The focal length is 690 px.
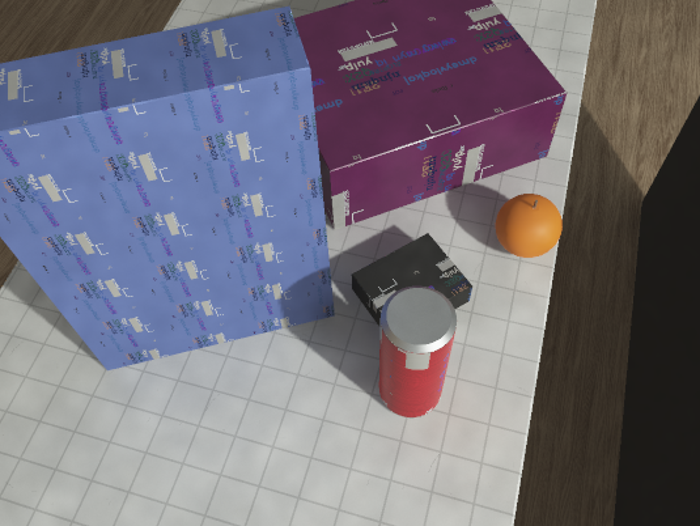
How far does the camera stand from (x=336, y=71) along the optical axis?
26.67 inches

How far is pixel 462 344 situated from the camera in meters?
0.615

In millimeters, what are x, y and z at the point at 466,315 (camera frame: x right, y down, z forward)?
(106, 48, 630)

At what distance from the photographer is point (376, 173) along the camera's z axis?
63.8 cm

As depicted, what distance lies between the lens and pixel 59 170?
40.1 cm

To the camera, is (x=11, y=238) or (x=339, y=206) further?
(x=339, y=206)

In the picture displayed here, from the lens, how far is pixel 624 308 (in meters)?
1.650

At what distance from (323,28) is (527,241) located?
302 millimetres

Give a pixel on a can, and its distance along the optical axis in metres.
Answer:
(415, 350), 0.469 metres

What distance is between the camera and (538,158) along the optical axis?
2.379 feet

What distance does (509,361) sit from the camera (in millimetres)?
605

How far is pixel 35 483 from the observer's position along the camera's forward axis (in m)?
0.558

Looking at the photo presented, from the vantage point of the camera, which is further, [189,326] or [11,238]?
[189,326]

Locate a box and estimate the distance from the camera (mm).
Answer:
(421, 96), 656 mm

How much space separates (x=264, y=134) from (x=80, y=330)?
9.59 inches

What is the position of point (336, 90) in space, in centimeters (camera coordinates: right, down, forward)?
(-1.2, -16.4, 66.3)

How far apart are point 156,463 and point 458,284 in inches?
11.76

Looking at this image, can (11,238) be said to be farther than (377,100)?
No

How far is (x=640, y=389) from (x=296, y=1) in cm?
103.9
